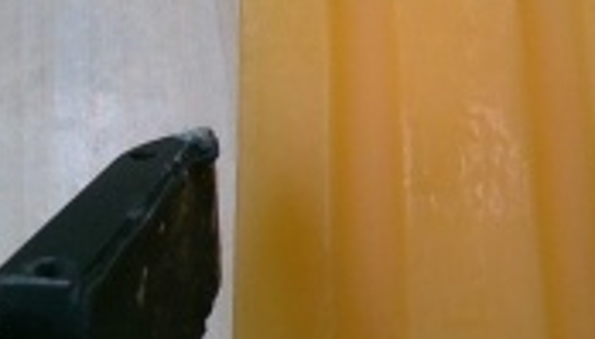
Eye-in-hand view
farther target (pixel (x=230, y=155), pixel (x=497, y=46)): pixel (x=230, y=155)
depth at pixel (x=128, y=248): 7 cm
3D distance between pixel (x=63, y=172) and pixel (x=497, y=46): 14 cm
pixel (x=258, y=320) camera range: 11 cm
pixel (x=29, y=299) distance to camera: 7 cm
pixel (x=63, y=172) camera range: 22 cm
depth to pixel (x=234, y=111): 21 cm
